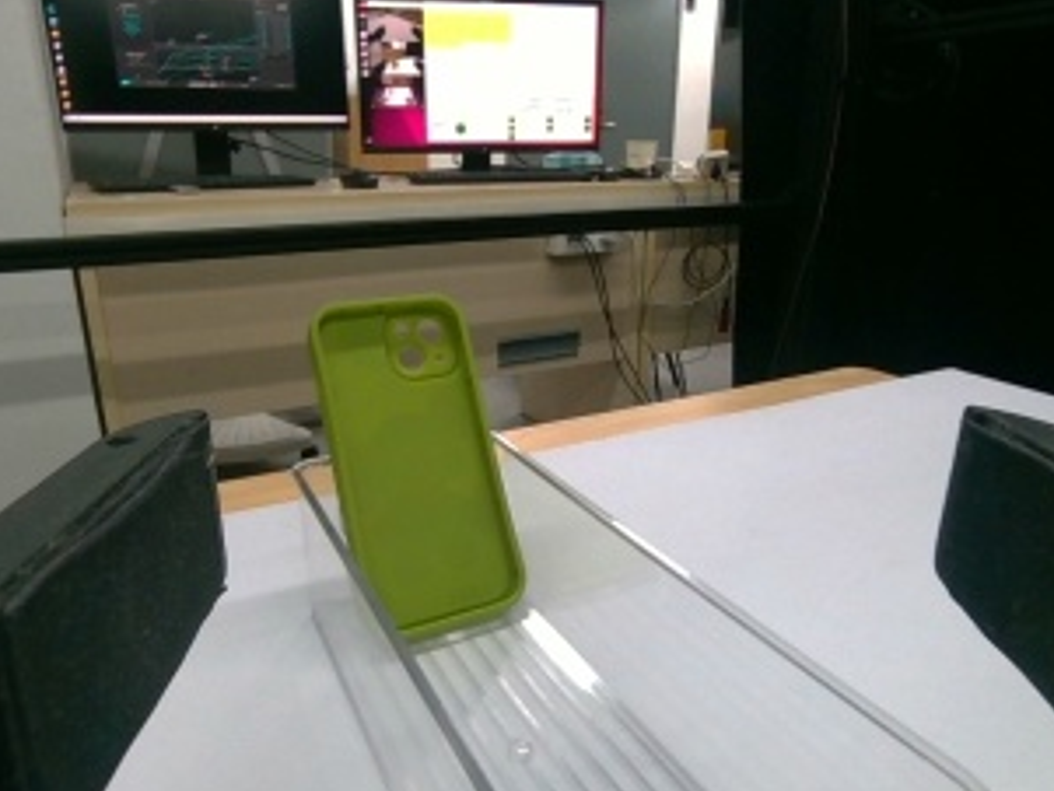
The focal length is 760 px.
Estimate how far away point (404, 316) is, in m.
0.37
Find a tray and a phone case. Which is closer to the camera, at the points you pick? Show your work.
Tray: at (625, 698), depth: about 29.7 cm
Phone case: at (425, 505), depth: about 34.9 cm
Compare the depths: 29.7 < 34.9
Answer: tray
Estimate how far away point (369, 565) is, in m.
0.33
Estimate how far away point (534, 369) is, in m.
1.76
